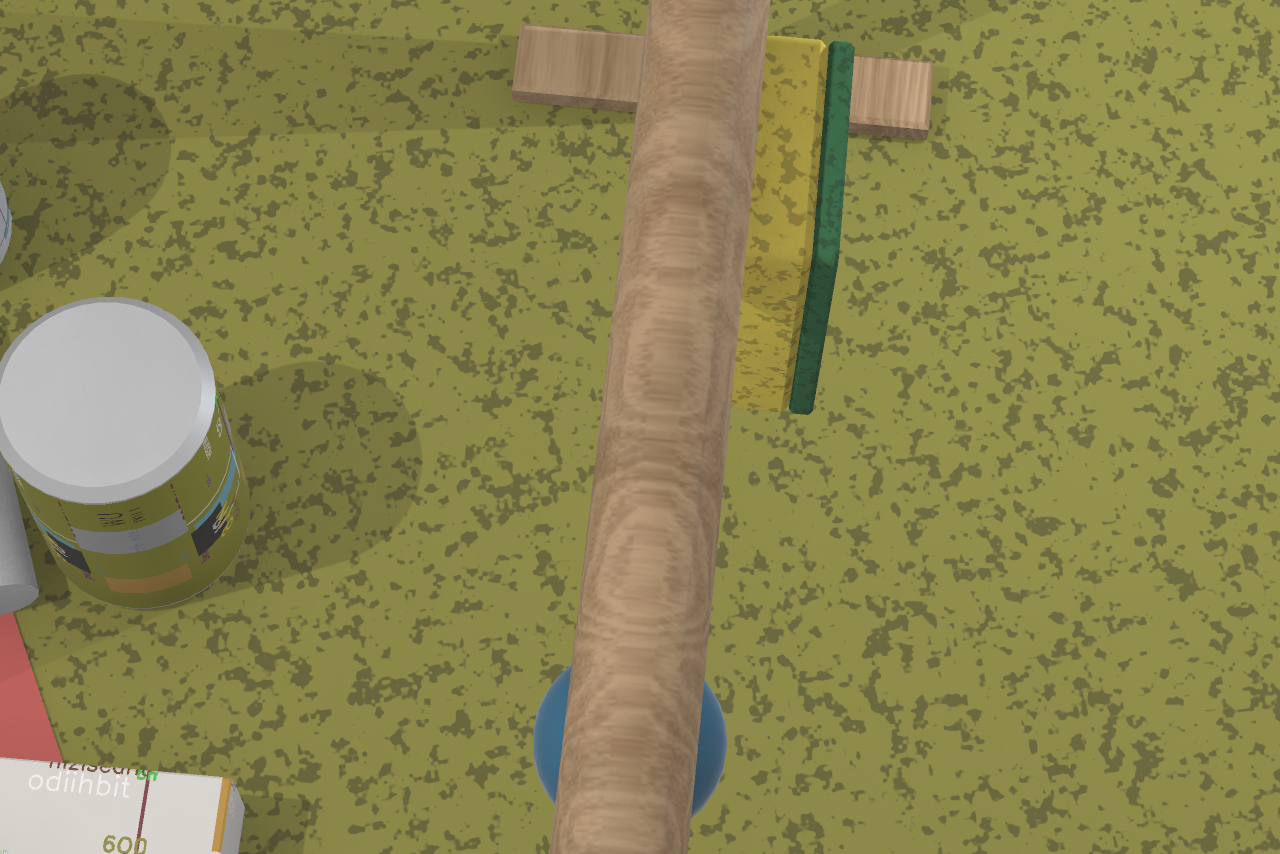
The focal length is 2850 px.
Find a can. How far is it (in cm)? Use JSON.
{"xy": [123, 451], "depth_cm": 92.2}
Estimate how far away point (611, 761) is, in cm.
56.8
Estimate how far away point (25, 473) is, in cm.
92.2
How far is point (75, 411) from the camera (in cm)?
92.8
